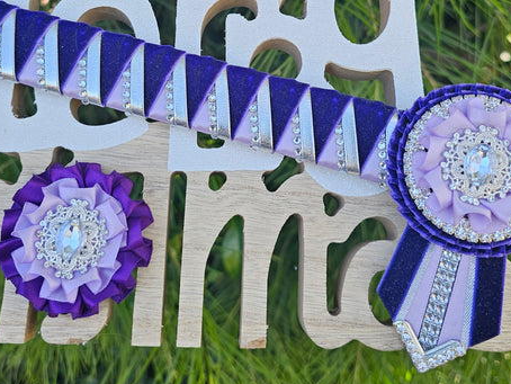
check: width of the navy velvet strip at (402, 270) < 20 millimetres? Yep.
Find the depth of the silver rhinestone band at (438, 300). Roughly is fine. Don't use digits. Three hundred two millimetres.
How long is it, the silver rhinestone band at (438, 300)? Roughly is fine. Don't use digits. Thirty-five millimetres.
